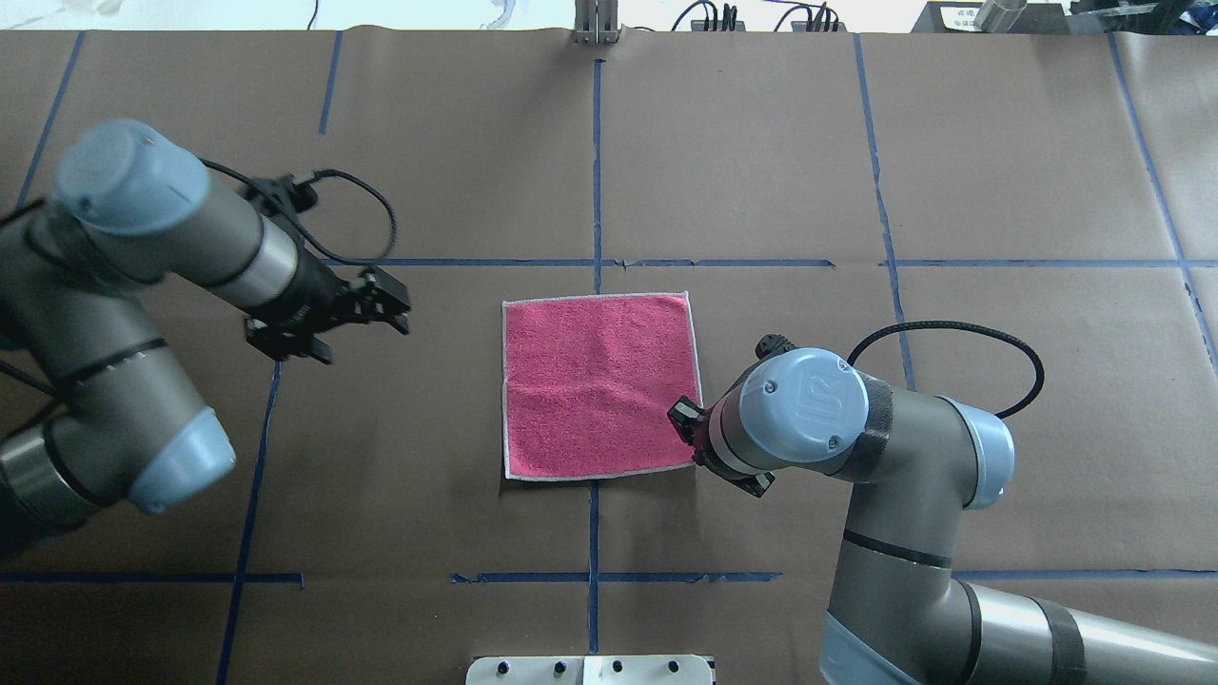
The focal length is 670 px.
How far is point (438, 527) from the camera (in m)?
0.774
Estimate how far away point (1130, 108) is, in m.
0.989
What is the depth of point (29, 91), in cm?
98.2
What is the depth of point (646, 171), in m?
0.950
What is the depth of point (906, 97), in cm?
99.4
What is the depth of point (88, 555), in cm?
75.7
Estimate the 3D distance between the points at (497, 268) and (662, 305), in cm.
22.8
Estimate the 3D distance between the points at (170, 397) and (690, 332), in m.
0.565
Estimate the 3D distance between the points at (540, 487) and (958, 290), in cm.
60.7
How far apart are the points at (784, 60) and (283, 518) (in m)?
0.945
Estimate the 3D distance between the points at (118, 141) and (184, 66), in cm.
72.3
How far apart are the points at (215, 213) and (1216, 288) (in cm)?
117.3
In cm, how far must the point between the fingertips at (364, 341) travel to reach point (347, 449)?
16.0
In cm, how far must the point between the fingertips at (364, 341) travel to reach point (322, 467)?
18.4
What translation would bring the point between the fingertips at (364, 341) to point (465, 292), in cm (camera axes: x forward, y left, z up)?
16.0, -7.5, 6.5
